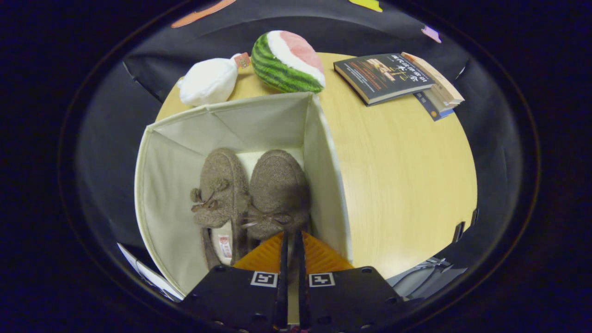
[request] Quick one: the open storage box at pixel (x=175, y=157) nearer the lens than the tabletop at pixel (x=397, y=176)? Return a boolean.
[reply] True
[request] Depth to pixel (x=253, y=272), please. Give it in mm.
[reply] 61 millimetres
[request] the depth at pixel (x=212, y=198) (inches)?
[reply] 7.1 inches
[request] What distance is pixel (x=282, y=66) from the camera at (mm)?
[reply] 199 millimetres
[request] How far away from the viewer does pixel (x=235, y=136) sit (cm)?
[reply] 17.6 centimetres
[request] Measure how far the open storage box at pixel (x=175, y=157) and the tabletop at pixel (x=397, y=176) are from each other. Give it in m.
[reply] 0.396 metres
